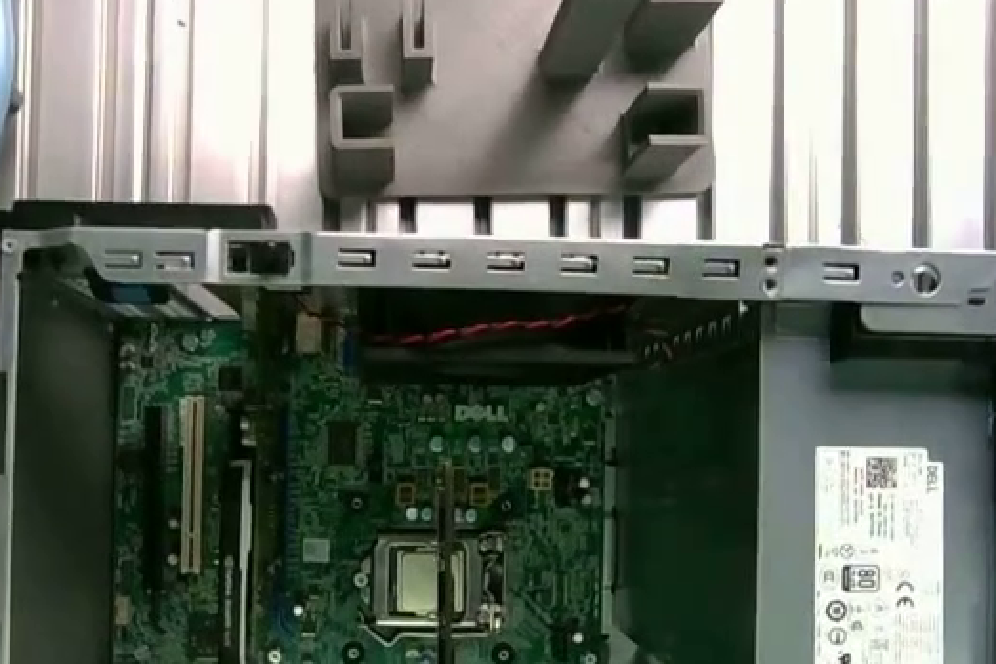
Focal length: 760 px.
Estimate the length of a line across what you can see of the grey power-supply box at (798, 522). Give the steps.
Real size ≈ 15.5 cm
Edges: (619, 522), (995, 522)
Size in the image = 995 - 619 = 376 px
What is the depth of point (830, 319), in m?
0.240
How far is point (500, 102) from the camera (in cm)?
39.1
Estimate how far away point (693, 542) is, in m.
0.292
